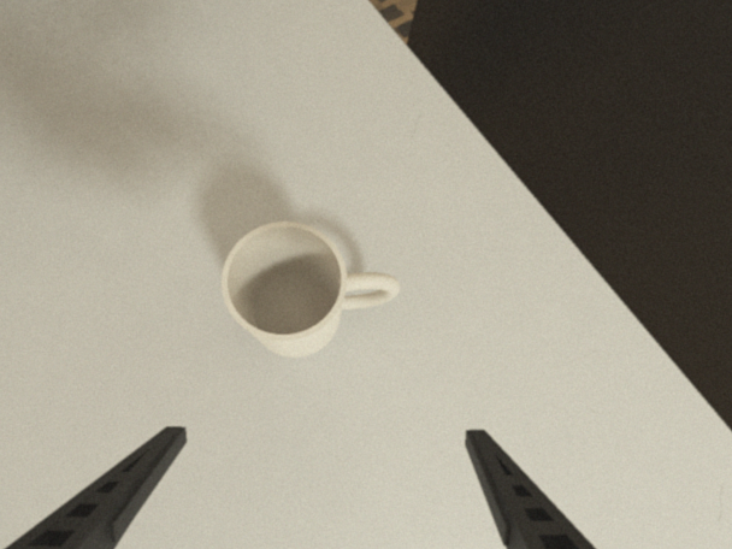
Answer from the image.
extra camera distance point (589,58) compared to point (153,269)	25.9 cm
measured depth of point (450,384)	31.2 cm
point (701,294) camera range	62.9 cm
estimated depth of the mug at (295,287)	31.7 cm
measured depth of point (718,476)	31.3 cm
